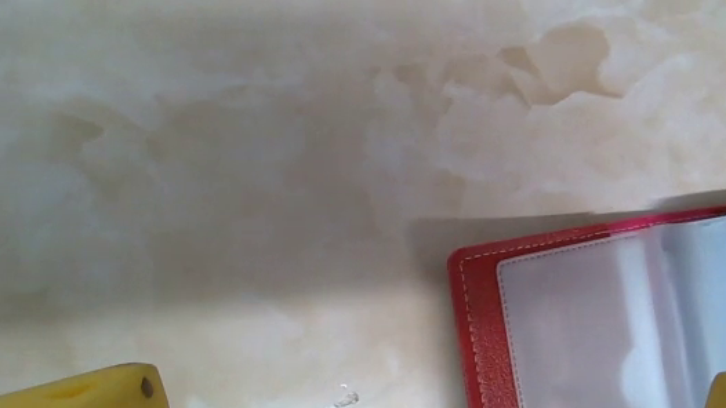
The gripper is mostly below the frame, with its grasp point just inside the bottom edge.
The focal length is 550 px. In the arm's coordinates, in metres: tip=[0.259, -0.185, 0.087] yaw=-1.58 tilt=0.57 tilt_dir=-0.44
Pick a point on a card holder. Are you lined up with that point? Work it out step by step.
Card holder: at (661, 359)
Going straight down, the gripper lands at: (371, 322)
Offset right in the picture ≈ 0.100 m
Offset up in the picture ≈ -0.016 m
Picture right, in the arm's axes = (cos(yaw), sin(yaw)) = (cos(-1.58), sin(-1.58)) = (-0.009, -1.000)
Picture up, in the arm's axes = (-sin(yaw), cos(yaw)) = (1.000, -0.009)
Move = offset right · picture right + offset up · picture up = 0.100 · (-0.009, -1.000) + (-0.016) · (1.000, -0.009) = (-0.017, -0.100) m
Goal = tip + move = (0.259, -0.185) + (-0.017, -0.100) = (0.242, -0.285) m
Distance to move = √((-0.017)² + (-0.100)²) = 0.101 m
Lined up (within 0.02 m)? 0.101 ≥ 0.02, so no
